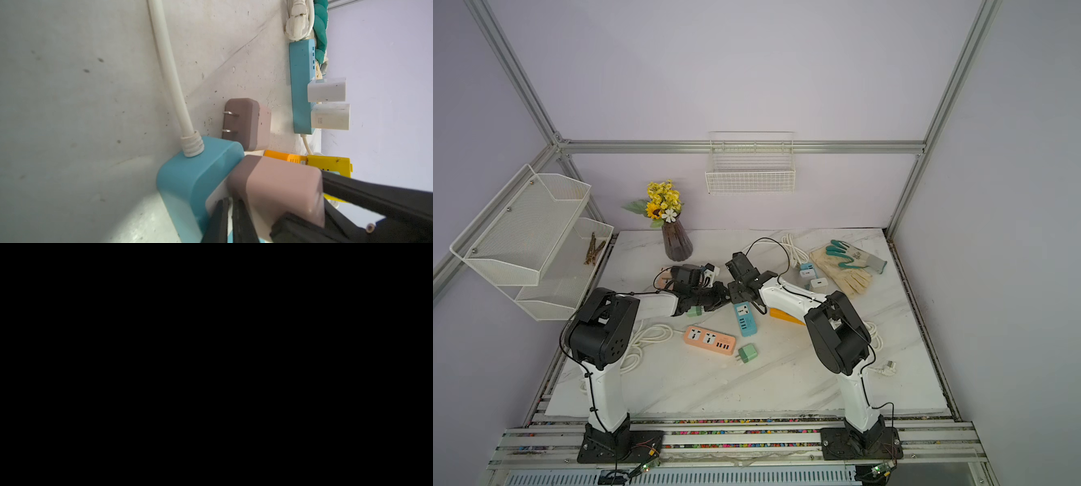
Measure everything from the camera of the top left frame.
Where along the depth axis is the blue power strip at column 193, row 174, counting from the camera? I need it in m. Roughly 0.086 metres.
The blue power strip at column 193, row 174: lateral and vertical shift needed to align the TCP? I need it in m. 0.020 metres to the left, then 0.023 metres up.
